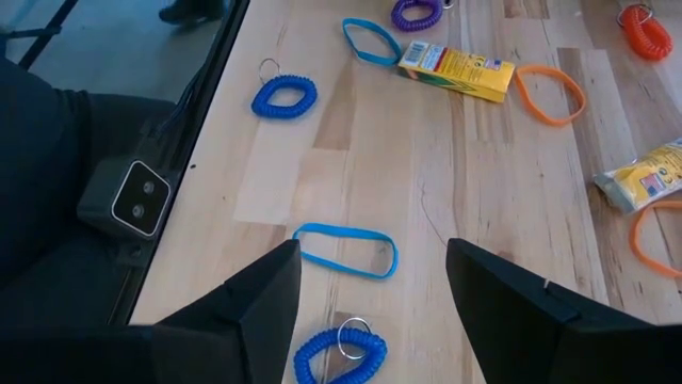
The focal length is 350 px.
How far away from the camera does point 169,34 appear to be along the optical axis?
1590 mm

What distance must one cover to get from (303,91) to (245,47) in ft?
0.290

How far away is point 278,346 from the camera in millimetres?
81

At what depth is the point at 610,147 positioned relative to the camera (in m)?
0.273

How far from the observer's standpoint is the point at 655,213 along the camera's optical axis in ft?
0.811

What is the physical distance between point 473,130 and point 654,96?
161mm

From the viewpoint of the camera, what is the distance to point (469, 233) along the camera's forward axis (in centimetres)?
24.9

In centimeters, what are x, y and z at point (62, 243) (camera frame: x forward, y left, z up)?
(47.1, 39.4, -7.1)

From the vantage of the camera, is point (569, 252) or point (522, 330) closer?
point (522, 330)

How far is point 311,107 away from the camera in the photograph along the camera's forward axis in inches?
12.15

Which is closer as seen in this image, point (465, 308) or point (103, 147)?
point (465, 308)

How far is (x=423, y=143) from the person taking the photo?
0.935 feet

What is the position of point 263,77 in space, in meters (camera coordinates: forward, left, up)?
(0.328, 0.080, 0.109)

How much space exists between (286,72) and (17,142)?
1.268 ft

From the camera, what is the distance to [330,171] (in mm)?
278

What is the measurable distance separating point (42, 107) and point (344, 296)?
542mm

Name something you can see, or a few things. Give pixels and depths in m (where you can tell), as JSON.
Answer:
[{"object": "blue coil", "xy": [341, 357], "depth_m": 0.216}, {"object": "flat blue band", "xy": [346, 250]}]

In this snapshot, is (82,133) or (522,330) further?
(82,133)
